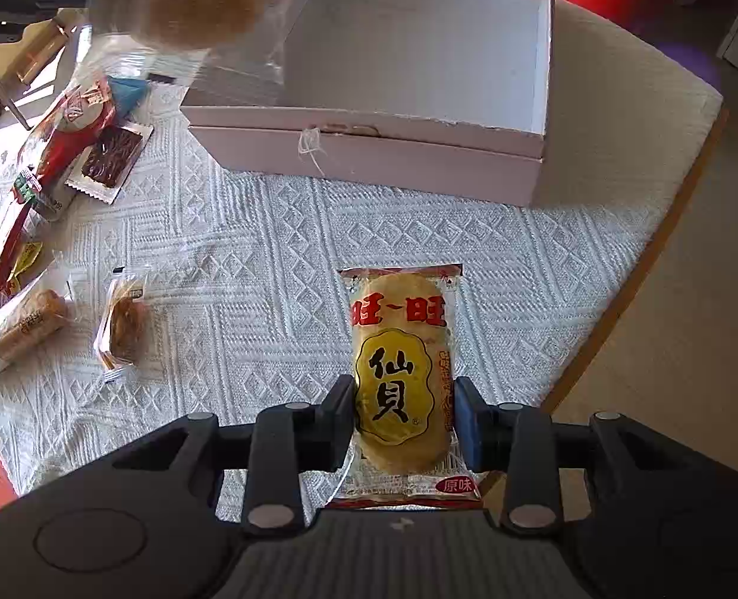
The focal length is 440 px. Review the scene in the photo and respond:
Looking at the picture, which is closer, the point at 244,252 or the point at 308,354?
the point at 308,354

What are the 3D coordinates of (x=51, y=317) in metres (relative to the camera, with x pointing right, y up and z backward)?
(-0.237, -0.015, -0.269)

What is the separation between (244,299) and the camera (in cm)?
25.7

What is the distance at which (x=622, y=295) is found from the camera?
0.217 meters

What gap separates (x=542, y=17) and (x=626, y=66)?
71mm

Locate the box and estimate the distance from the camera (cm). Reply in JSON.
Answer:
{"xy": [368, 160], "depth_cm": 23.1}

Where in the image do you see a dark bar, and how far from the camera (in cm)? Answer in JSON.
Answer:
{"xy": [109, 157], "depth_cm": 30.9}

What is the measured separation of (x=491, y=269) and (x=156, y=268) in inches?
8.44

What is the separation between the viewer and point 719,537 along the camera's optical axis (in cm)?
4.1

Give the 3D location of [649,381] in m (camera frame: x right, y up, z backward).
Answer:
(0.490, -0.151, -0.659)

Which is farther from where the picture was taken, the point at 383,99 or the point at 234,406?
the point at 383,99

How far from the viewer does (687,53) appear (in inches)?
23.35

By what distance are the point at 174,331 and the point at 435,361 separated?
0.653ft

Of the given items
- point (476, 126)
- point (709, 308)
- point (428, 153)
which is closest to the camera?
point (476, 126)

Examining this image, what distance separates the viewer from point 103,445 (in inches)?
9.89

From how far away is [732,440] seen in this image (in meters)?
0.598

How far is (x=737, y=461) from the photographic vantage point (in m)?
0.587

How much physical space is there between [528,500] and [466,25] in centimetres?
32.3

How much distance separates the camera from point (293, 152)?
241 millimetres
